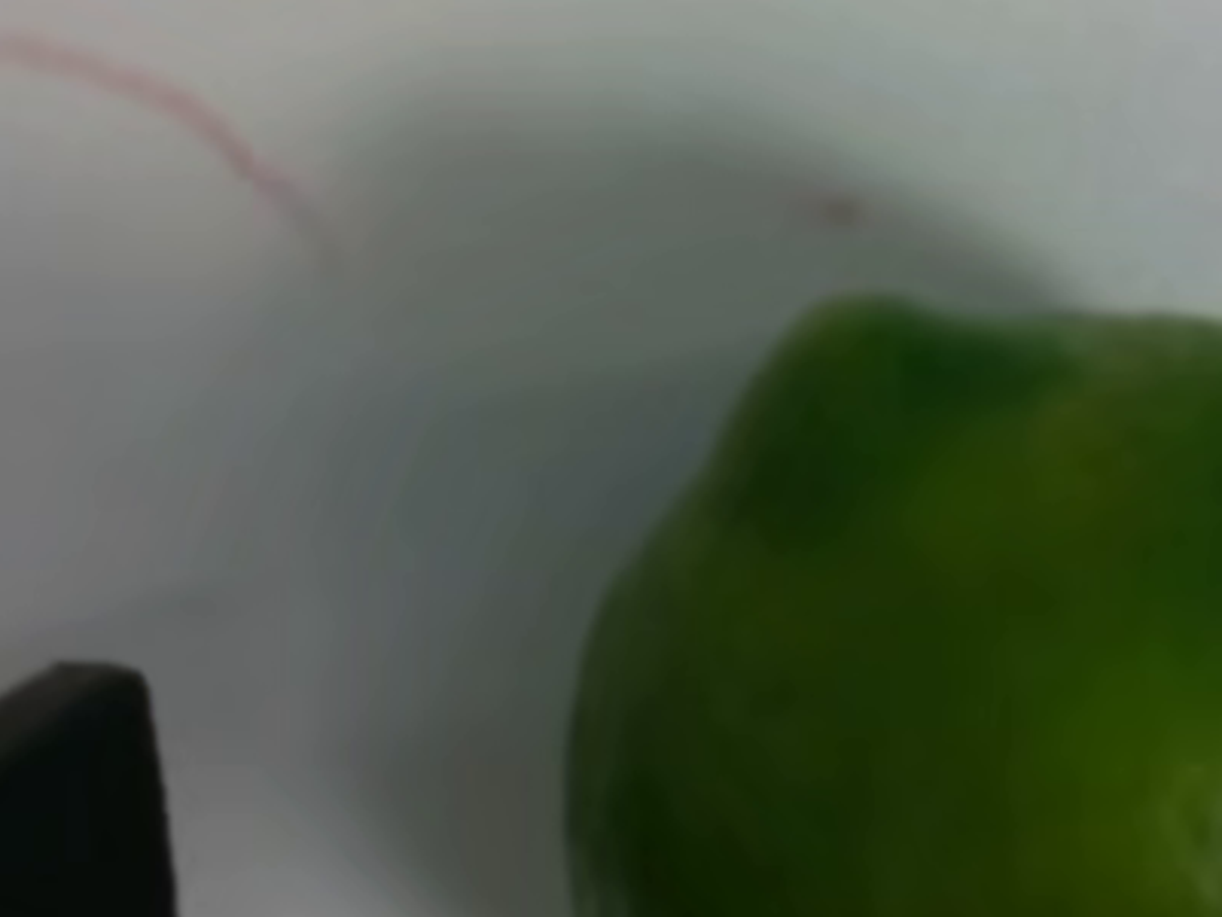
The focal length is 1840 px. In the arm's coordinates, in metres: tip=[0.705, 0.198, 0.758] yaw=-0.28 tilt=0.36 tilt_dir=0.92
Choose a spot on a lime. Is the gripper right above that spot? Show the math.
Lime: at (1113, 705)
Spot straight below the gripper: (905, 787)
Offset right in the picture ≈ 0.004 m
Offset up in the picture ≈ 0.015 m
Picture right, in the arm's axes = (cos(yaw), sin(yaw)) = (cos(-0.28), sin(-0.28)) = (0.961, -0.276)
Picture up, in the arm's axes = (-sin(yaw), cos(yaw)) = (0.276, 0.961)
Move = offset right · picture right + offset up · picture up = 0.004 · (0.961, -0.276) + 0.015 · (0.276, 0.961) = (0.008, 0.013) m
Goal = tip + move = (0.705, 0.198) + (0.008, 0.013) = (0.713, 0.211) m
Distance to move = √(0.008² + 0.013²) = 0.015 m
Lined up (within 0.02 m)? 0.015 < 0.02, so yes
